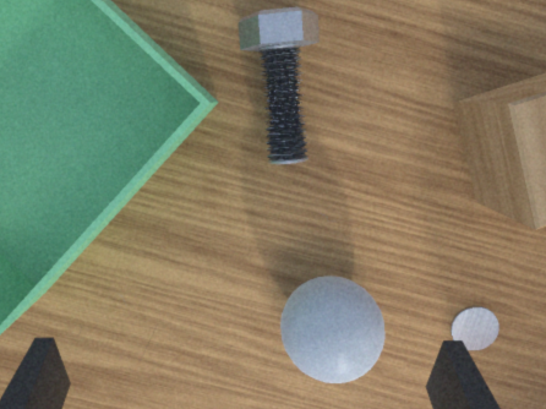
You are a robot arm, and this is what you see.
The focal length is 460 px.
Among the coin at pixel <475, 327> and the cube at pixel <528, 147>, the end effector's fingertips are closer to the cube.
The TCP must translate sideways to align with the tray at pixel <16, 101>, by 92mm to the left.
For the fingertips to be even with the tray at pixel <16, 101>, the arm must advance 101mm.
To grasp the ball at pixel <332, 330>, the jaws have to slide right.
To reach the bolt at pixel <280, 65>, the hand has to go right.
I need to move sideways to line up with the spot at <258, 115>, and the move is 4mm to the right.
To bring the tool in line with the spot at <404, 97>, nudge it right.
